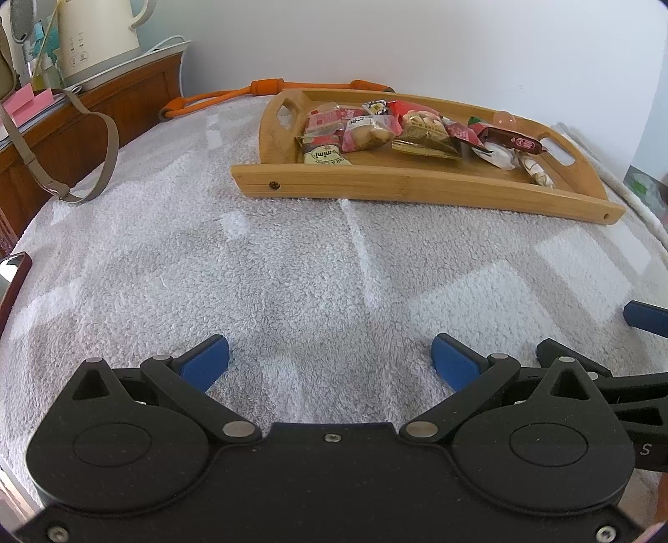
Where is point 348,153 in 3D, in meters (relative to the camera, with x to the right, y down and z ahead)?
(0.013, -0.100, 0.269)

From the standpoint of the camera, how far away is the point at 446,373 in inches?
5.09

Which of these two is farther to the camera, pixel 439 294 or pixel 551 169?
pixel 551 169

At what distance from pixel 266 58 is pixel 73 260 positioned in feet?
1.809

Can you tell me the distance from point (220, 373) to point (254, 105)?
424 mm

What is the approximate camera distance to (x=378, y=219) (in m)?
0.220

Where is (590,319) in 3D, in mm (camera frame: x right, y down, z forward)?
(179, 38, 160)

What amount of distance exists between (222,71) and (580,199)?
703mm

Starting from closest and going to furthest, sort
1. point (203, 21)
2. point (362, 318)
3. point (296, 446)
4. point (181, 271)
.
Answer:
point (296, 446), point (362, 318), point (181, 271), point (203, 21)

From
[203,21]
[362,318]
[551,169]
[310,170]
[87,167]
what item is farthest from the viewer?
[203,21]

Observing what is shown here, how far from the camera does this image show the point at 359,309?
16.9 centimetres

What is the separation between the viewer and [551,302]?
0.561ft

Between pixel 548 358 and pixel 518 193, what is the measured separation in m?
0.141

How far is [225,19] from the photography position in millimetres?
479

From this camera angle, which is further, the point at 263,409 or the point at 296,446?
the point at 263,409

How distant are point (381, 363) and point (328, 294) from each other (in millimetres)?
50

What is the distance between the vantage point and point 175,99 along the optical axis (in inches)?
19.72

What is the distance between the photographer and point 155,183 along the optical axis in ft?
0.858

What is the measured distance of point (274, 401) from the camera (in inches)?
5.38

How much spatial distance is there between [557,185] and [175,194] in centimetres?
38.4

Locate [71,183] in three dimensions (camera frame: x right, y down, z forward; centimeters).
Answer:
(-40.1, -12.5, 33.8)

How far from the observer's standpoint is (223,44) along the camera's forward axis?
0.524 meters

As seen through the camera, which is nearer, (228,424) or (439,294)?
(228,424)
